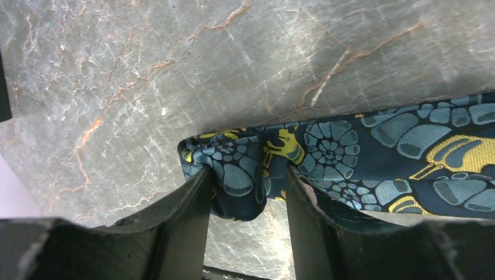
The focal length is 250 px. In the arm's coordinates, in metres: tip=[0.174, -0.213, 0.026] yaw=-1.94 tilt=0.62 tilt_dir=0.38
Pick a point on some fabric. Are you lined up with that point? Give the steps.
Fabric: pixel (399, 160)
Going straight down, the gripper lands at: (248, 172)
Offset right in the image ≈ 0.075 m
Offset up in the image ≈ 0.023 m
Image right, in the arm's axes = (cos(yaw), sin(yaw)) = (cos(-1.94), sin(-1.94)) = (-0.361, -0.933)
Image up, in the arm's axes = (-sin(yaw), cos(yaw)) = (0.933, -0.361)
Move = offset right × image right + offset up × image up = 0.075 × (-0.361, -0.933) + 0.023 × (0.933, -0.361) = (-0.006, -0.078) m
New position = tip + move = (0.174, -0.213) + (-0.006, -0.078) = (0.168, -0.291) m
Distance to move = √((-0.006)² + (-0.078)²) = 0.078 m
Lined up (within 0.02 m)? 0.078 ≥ 0.02, so no
